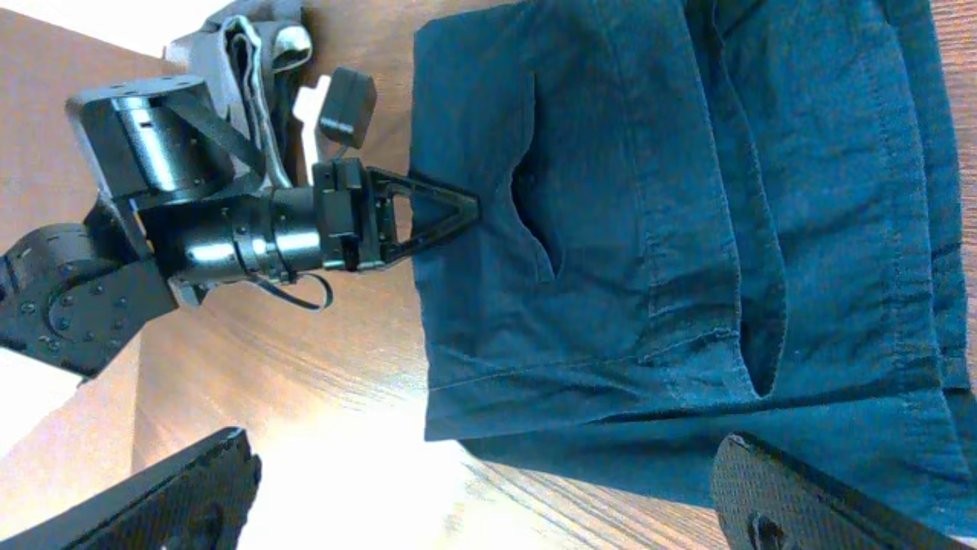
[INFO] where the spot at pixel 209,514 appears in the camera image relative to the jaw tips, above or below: Below.
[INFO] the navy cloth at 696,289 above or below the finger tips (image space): Above.
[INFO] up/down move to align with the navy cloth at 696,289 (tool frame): Down 4 cm.
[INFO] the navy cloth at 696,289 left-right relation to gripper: Right.
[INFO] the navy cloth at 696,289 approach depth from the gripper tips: 16 cm.
